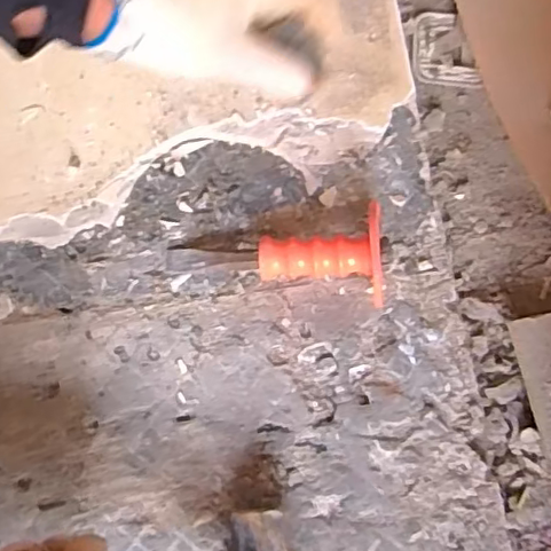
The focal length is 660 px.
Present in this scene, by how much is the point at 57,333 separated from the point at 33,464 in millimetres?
98

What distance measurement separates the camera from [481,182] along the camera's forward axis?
65.2 cm

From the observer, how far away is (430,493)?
0.495m

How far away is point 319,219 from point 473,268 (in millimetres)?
175

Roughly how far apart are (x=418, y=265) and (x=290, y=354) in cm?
12.8

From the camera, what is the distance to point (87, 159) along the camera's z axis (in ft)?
1.771

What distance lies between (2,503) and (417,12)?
0.613 metres

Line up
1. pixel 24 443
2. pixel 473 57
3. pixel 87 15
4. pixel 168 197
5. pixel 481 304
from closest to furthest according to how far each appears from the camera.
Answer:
pixel 87 15 < pixel 24 443 < pixel 168 197 < pixel 481 304 < pixel 473 57

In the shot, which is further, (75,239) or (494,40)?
(494,40)

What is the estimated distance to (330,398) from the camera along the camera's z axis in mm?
512

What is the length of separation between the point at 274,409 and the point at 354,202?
18.0 cm

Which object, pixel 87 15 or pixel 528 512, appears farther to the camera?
pixel 528 512

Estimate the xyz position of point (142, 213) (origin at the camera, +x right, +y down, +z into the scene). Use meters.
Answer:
(-0.110, -0.051, 0.542)

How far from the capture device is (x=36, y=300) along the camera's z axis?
523 millimetres

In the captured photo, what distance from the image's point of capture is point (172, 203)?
21.41 inches

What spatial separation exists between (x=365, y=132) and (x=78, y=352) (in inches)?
11.72

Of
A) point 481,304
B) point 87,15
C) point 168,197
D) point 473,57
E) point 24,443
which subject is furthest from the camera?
point 473,57

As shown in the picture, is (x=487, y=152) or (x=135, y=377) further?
(x=487, y=152)

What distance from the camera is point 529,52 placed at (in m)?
0.690

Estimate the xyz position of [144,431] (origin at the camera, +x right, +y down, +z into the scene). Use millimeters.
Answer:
(-99, 118, 500)

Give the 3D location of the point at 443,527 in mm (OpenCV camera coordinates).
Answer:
(122, 183, 489)

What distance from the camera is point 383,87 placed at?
0.569m

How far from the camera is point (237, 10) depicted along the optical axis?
400mm
